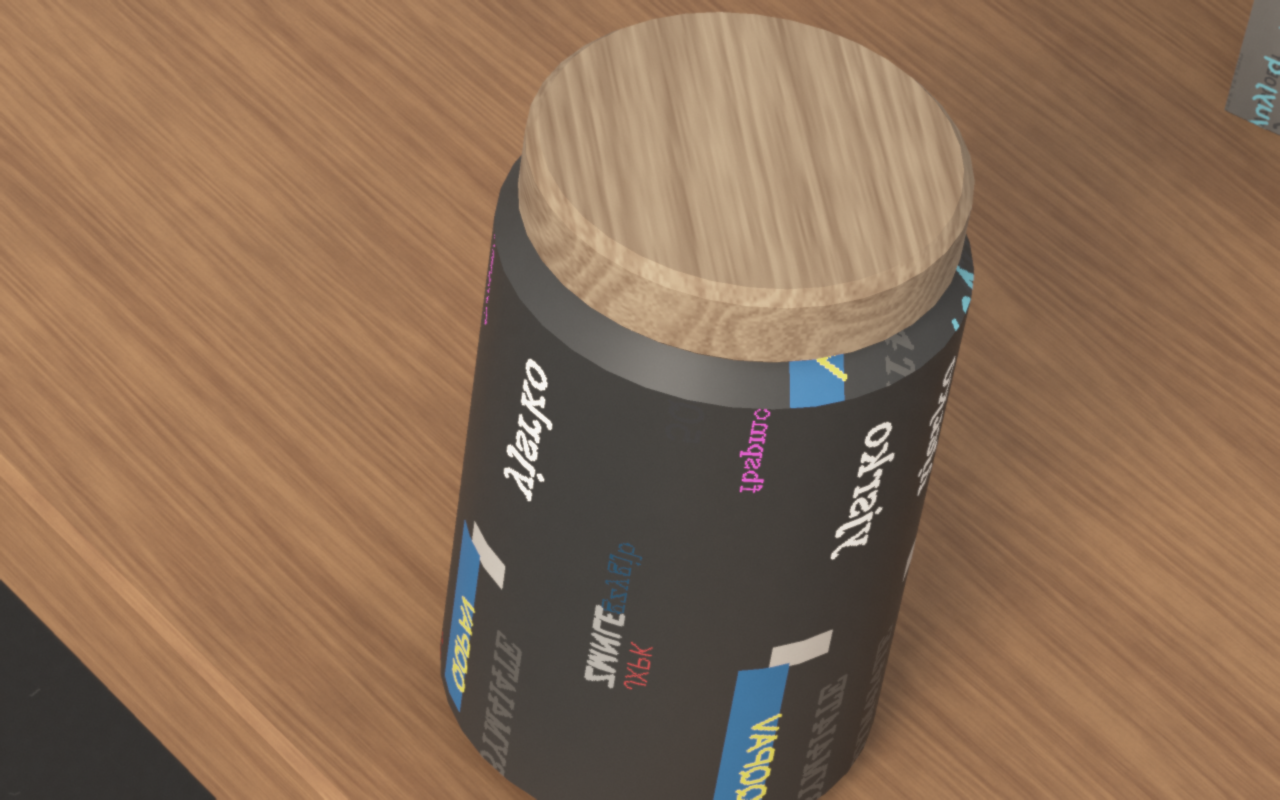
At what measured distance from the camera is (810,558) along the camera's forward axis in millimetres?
677

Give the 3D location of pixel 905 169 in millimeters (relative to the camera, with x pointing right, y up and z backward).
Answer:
(41, 36, -665)

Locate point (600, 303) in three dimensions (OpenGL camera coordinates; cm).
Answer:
(-0.6, 1.5, -65.0)

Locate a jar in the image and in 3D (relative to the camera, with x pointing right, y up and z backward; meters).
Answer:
(704,412), at (0.010, -0.002, -0.651)

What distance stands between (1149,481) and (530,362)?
7.10 inches

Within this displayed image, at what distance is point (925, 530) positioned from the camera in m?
0.788

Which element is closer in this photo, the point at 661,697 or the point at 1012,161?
the point at 661,697

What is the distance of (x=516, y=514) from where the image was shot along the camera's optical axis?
2.251 ft

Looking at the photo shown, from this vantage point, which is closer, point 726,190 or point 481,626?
point 726,190

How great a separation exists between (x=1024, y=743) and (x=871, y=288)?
0.444ft

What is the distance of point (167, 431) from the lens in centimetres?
78.3

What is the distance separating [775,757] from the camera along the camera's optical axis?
71.0cm

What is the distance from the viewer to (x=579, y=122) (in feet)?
2.177

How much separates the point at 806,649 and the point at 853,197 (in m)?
0.080

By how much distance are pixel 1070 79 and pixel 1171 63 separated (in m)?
0.024

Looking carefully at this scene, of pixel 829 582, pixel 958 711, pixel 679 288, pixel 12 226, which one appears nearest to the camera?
pixel 679 288

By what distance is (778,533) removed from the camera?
2.199 feet

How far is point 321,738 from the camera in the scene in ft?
2.403
